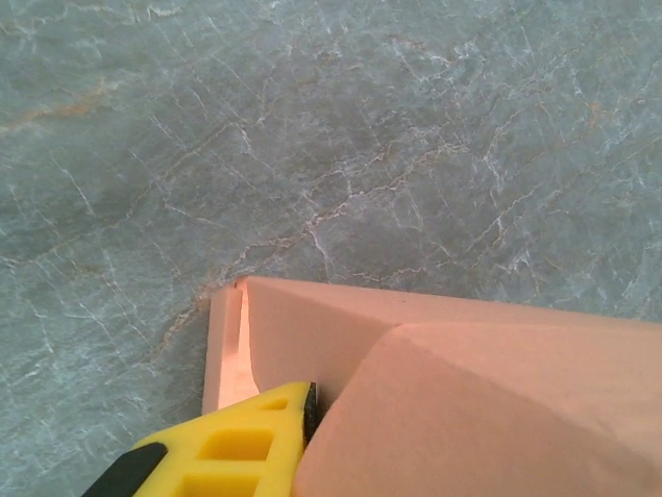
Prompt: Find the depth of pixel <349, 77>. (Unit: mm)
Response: 245

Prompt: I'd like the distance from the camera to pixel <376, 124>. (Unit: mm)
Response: 247

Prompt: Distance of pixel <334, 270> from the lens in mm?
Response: 217

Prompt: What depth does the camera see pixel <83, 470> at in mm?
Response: 154

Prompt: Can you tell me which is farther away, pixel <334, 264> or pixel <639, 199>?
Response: pixel <639, 199>

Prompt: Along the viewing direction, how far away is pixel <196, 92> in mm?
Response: 201

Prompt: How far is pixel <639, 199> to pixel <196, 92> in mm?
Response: 380

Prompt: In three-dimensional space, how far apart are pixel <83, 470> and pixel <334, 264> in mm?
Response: 138

